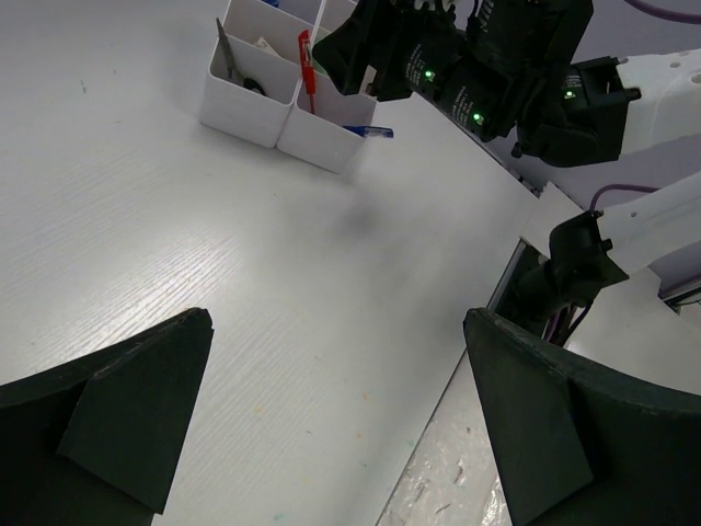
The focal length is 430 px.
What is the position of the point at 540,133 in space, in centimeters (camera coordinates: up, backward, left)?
(10.5, -33.0, -14.5)

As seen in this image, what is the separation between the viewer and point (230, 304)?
1.328ft

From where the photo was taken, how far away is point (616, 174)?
2.332 feet

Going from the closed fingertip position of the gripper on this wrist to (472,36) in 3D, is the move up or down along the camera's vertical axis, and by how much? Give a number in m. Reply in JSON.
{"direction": "up", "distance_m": 0.185}

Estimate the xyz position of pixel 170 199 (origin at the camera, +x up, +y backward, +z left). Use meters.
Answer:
(0.070, -0.430, 0.185)

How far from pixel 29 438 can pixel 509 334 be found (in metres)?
0.104

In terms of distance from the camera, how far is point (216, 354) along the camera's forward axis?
0.377 meters

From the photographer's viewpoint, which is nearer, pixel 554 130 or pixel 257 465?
pixel 554 130

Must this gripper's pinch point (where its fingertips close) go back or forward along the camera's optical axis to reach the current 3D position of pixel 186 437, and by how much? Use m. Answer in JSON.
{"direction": "forward", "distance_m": 0.185}

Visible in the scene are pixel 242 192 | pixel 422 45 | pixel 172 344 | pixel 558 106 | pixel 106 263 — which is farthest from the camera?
pixel 242 192

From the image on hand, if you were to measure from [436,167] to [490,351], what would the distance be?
1.857ft

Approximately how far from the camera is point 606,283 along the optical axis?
0.480 metres

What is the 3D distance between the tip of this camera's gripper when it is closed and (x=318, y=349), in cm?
28.1

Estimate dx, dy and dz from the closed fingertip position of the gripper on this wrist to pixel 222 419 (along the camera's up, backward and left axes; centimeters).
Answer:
(-10.8, -20.3, 10.2)

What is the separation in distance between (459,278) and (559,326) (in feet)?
0.549

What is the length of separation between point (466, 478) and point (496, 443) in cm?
34.8

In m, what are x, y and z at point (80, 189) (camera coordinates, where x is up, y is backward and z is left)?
(0.074, -0.395, 0.254)

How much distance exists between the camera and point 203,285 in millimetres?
402

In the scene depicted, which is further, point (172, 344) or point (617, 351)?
point (617, 351)

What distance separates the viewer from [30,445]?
0.068 metres

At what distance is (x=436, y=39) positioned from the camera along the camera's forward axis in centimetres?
34.0

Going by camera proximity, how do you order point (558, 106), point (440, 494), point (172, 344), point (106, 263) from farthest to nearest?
1. point (440, 494)
2. point (106, 263)
3. point (558, 106)
4. point (172, 344)

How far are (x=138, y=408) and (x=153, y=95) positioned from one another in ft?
1.580

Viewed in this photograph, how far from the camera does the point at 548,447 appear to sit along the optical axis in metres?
0.089

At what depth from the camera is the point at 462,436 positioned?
0.445 metres

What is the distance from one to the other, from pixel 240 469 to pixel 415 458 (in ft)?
0.549

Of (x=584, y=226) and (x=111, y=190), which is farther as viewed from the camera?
(x=584, y=226)
